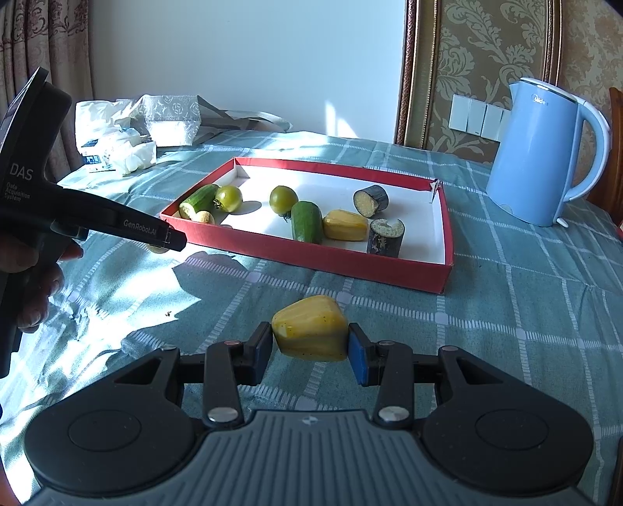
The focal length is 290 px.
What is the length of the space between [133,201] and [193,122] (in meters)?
0.266

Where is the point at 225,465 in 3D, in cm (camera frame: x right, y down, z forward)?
(-1.5, 3.7, 4.1)

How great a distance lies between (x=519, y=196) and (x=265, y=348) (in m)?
0.464

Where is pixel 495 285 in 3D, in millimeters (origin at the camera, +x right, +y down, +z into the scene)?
(200, 29, 265)

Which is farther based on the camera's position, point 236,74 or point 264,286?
point 236,74

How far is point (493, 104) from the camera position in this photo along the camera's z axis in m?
0.528

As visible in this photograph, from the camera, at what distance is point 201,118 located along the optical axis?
576 millimetres

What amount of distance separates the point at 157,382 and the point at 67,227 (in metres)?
0.143

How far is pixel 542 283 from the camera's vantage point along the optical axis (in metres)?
0.266

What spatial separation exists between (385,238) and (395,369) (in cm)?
20.5

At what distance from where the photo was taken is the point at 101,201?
0.424ft

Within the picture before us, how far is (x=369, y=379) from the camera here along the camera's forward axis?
3.61 inches

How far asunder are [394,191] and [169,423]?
1.297 feet

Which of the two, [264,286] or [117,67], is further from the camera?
[117,67]

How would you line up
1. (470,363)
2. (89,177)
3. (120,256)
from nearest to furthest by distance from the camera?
(470,363) < (120,256) < (89,177)

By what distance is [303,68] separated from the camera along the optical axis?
686 mm

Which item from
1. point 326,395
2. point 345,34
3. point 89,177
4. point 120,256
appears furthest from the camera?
point 345,34

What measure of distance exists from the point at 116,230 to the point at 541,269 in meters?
0.435

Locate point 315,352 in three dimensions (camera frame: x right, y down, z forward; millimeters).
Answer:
(3, 42, 128)

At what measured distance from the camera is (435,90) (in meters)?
0.560

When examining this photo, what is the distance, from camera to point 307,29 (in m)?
0.606

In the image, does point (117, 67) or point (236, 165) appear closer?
point (236, 165)

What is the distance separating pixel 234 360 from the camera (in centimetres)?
9.0
